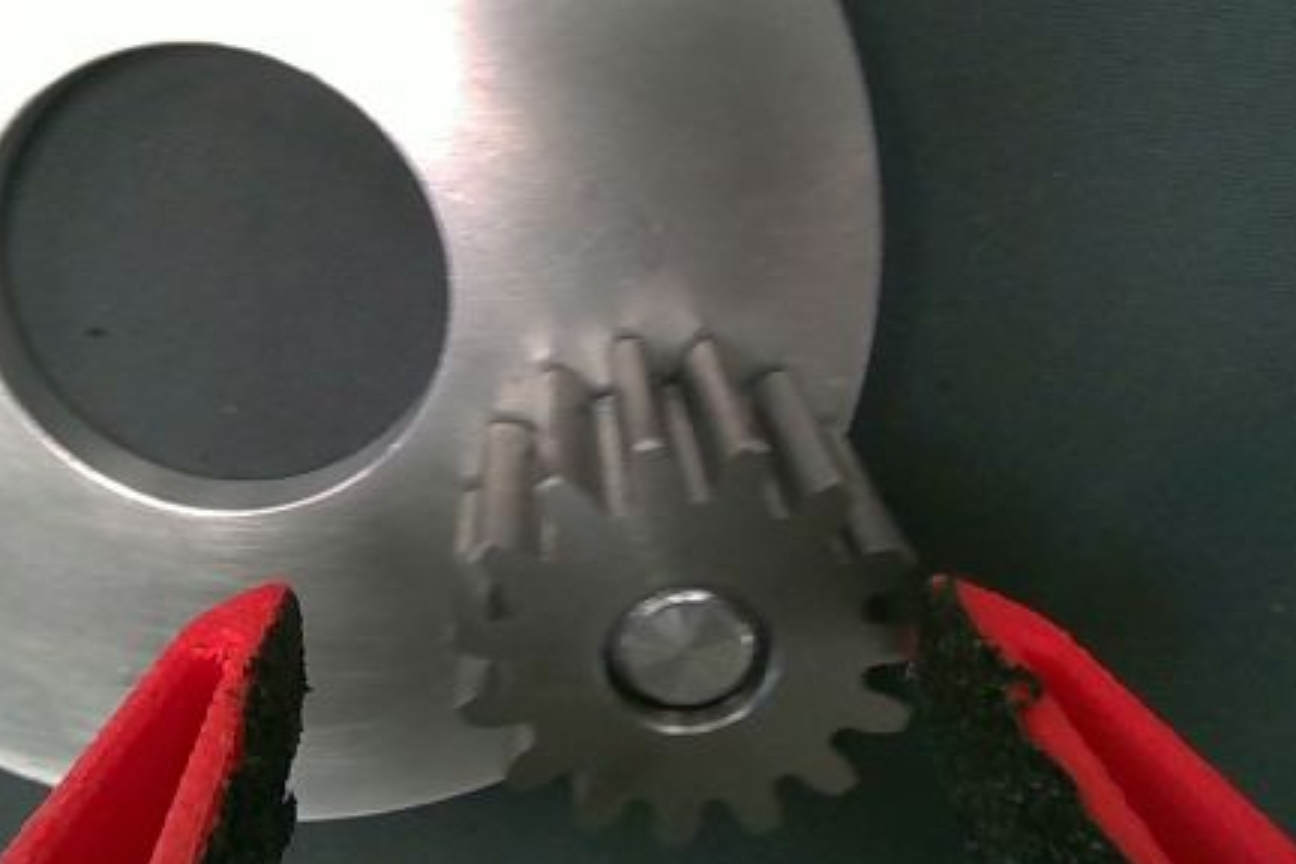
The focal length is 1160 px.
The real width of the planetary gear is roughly 0.035 metres.
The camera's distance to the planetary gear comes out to 0.098 metres.
